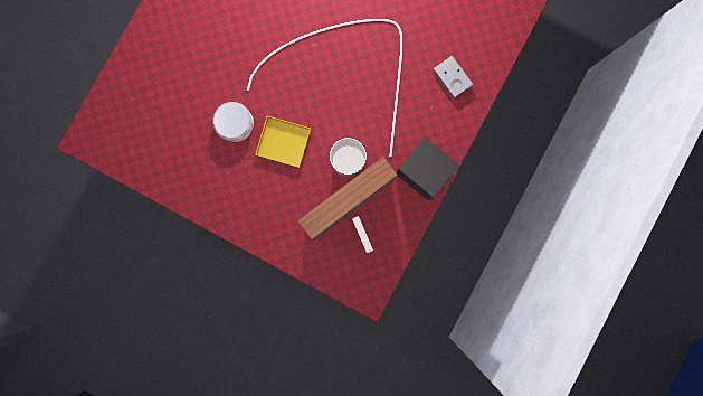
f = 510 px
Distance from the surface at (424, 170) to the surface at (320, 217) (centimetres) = 24.4
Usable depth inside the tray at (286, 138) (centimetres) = 1.3
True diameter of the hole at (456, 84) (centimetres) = 2.6
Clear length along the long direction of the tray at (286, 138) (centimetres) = 9.8
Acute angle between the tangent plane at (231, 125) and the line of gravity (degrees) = 90
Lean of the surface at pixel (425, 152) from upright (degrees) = 90
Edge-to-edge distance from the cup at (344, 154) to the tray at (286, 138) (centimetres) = 6.4
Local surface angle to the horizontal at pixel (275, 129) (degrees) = 0
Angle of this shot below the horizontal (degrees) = 85
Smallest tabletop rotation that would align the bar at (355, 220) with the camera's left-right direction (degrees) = 67
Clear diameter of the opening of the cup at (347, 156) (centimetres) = 7.4
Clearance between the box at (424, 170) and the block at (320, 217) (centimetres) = 1.9
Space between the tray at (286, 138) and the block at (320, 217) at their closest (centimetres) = 10.6
